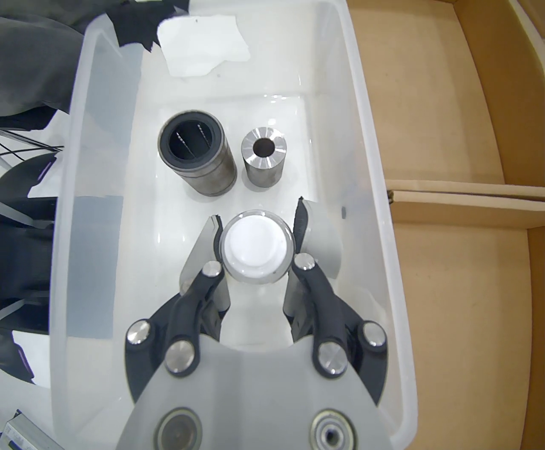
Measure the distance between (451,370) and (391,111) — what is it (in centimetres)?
27.8

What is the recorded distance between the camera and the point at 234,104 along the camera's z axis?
23.5 cm

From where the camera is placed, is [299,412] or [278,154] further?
[278,154]

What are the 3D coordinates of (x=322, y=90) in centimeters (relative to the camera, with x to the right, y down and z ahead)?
(5.5, -12.2, 19.0)

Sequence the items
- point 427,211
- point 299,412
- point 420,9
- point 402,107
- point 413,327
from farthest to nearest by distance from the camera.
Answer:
point 420,9 → point 402,107 → point 413,327 → point 427,211 → point 299,412

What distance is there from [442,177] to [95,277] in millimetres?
337

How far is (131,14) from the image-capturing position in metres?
0.142

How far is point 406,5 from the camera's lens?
249mm

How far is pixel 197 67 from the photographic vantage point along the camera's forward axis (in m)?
0.192

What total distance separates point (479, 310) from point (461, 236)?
7.7 cm

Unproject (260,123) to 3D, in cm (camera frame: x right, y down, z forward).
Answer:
(-0.5, -10.6, 23.0)

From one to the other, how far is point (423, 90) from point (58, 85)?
0.604 m

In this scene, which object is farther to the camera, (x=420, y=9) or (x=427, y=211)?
(x=420, y=9)

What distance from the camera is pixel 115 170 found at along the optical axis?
0.599 ft

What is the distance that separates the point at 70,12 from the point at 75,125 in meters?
0.517

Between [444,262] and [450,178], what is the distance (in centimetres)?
9.2

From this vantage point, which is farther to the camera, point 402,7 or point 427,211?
point 402,7

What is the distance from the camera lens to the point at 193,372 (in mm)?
54

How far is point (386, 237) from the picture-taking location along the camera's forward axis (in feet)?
0.358

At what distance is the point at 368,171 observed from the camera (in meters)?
0.116

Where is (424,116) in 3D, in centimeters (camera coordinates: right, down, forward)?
(18.5, -11.6, 22.2)

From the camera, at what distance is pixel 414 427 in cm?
9.2

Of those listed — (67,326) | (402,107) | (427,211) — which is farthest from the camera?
(402,107)
